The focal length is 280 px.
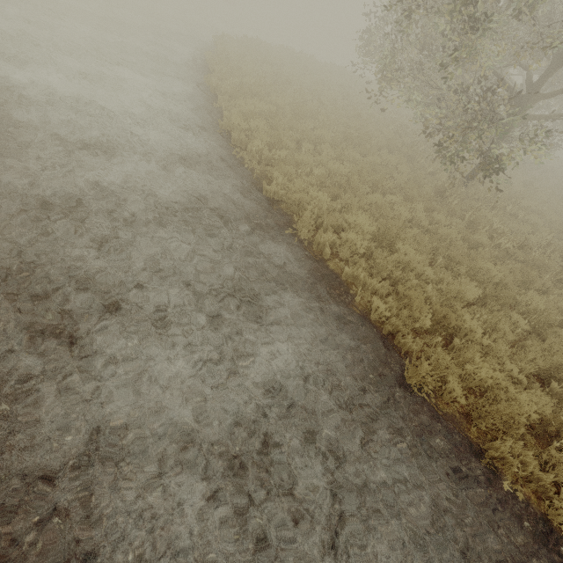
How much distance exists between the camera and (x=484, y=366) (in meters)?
4.52

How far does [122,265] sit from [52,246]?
1.02 metres

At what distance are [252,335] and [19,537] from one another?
2924mm

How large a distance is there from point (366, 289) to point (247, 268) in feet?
7.98

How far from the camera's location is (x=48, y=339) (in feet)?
11.2

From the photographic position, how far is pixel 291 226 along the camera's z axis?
21.5 feet

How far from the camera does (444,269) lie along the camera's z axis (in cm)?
690

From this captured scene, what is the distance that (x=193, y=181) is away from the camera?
666 cm

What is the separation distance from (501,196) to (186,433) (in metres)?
14.4

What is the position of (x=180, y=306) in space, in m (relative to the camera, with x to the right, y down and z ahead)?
(-1.53, 0.38, 4.28)

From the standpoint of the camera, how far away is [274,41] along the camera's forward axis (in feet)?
95.5

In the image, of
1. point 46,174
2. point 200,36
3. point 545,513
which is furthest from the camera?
point 200,36

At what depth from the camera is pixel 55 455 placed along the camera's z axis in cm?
273

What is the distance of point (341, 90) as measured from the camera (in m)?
18.0

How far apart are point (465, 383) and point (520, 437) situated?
3.72ft

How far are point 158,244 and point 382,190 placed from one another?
714 centimetres

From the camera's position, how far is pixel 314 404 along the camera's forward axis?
3.88 metres

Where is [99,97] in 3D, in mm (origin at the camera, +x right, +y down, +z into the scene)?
(-5283, -5360, 8188)

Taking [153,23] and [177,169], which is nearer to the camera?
[177,169]

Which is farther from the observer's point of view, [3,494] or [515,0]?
[515,0]

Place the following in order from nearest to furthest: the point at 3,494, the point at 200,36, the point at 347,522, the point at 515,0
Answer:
the point at 3,494 < the point at 347,522 < the point at 515,0 < the point at 200,36

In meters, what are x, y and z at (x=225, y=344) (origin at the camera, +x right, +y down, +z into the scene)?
(-0.81, 0.91, 4.08)

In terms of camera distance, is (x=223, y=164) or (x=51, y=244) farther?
(x=223, y=164)
